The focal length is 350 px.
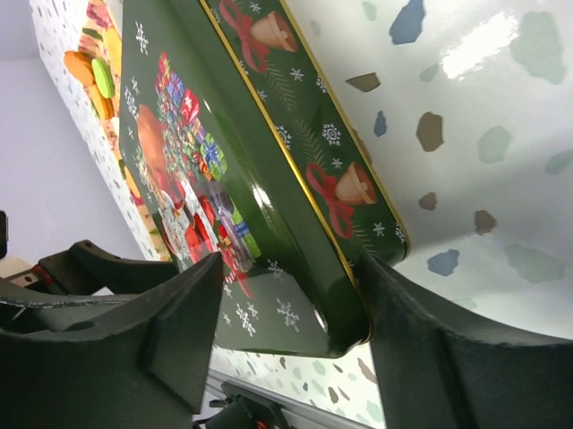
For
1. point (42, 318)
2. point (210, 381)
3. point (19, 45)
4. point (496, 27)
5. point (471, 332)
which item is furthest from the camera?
point (19, 45)

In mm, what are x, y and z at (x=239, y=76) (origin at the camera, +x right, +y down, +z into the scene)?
(-22, -58, 143)

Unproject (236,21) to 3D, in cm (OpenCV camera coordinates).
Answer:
(-2.5, -8.6, 15.1)

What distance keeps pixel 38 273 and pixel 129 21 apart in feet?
0.743

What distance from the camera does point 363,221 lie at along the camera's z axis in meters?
0.157

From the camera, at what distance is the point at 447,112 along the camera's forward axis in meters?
0.133

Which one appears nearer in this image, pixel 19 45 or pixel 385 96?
pixel 385 96

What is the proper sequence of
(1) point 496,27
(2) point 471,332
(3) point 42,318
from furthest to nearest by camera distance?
(3) point 42,318 → (1) point 496,27 → (2) point 471,332

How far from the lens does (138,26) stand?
0.170 metres

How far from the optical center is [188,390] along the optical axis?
10.2 cm

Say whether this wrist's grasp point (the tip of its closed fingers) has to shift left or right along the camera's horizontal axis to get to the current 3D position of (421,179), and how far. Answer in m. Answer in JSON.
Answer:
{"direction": "right", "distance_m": 0.057}

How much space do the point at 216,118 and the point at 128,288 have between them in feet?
0.847

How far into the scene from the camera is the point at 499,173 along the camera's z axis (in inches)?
5.01

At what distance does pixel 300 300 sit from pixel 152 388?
70 millimetres

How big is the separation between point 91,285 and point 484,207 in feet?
1.085

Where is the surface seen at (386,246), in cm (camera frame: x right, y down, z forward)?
(4.2, 1.2, 16.0)

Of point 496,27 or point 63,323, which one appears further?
point 63,323

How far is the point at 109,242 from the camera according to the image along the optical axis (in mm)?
726

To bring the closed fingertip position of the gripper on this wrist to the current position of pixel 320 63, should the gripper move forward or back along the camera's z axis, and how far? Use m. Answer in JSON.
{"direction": "forward", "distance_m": 0.020}

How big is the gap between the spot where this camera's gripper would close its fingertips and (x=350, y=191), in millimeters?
41

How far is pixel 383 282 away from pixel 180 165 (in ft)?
0.426

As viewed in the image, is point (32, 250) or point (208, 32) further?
point (32, 250)

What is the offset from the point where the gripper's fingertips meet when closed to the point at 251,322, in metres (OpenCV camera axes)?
(-0.022, 0.039, 0.047)

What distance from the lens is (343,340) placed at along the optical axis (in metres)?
0.129

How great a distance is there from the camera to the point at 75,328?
7.3cm

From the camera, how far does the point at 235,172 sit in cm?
14.2

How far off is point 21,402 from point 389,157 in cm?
15.0
